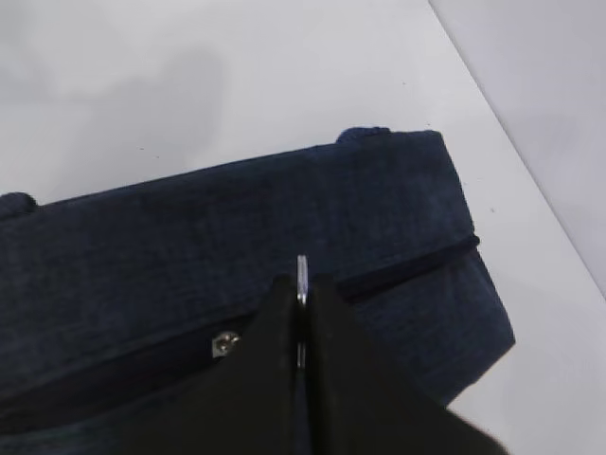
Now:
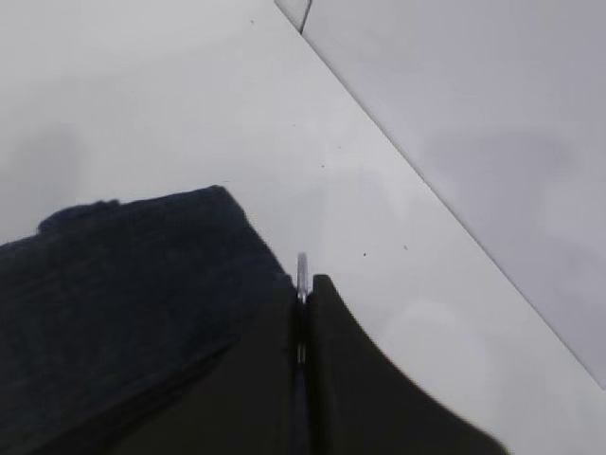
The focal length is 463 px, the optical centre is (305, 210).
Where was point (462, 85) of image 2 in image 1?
[586, 73]
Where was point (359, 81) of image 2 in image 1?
[477, 50]
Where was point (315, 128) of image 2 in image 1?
[426, 88]
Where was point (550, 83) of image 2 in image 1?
out of view
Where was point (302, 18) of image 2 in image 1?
out of view
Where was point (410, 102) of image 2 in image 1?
[526, 79]
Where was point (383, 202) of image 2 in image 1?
[477, 167]
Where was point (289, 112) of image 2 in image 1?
[405, 69]
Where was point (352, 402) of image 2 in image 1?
on the gripper
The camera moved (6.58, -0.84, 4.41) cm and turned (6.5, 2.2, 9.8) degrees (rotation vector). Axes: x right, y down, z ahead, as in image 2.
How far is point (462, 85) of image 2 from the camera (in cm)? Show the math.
In image 1: (586, 73)
Lens distortion: small
Corrected for the turn = (586, 73) rotated by (-6.5, -2.2, -9.8) degrees = (533, 89)
Shift in x = 533 − 462 = 71 px
Pixels from centre = 533 − 305 = 228 px
Depth = (focal length × move right − pixels from centre × move ahead) ÷ shift = (463 × 6.58 − 228 × 4.41) ÷ 71 = (3046.54 − 1005.48) ÷ 71 = 2041.06 ÷ 71 = 28.7 cm
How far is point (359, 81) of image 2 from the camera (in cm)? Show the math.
In image 1: (477, 50)
Lens distortion: small
Corrected for the turn = (477, 50) rotated by (-6.5, -2.2, -9.8) degrees = (428, 84)
Shift in x = 428 − 359 = 69 px
Pixels from centre = 428 − 305 = 123 px
Depth = (focal length × move right − pixels from centre × move ahead) ÷ shift = (463 × 6.58 − 123 × 4.41) ÷ 69 = (3046.54 − 542.43) ÷ 69 = 2504.11 ÷ 69 = 36.3 cm
